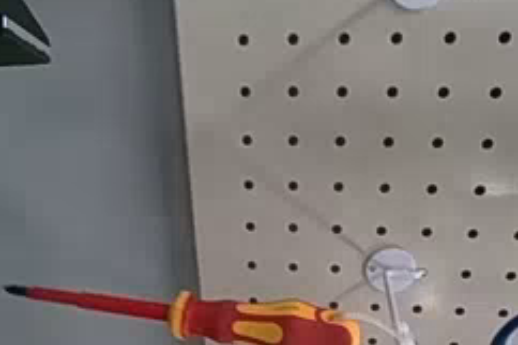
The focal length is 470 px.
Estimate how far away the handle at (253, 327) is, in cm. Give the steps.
Actual size ≈ 10.4 cm
Edge pixels: (169, 321), (361, 336)
Size in the image = √((361 - 169)² + (336 - 321)²) = 193 px
Distance from the camera = focal length × actual size / size in the image = 470 × 10.4 / 193 = 25.3 cm
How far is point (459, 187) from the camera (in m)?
0.285
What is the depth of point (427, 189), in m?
0.288
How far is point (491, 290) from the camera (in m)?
0.310
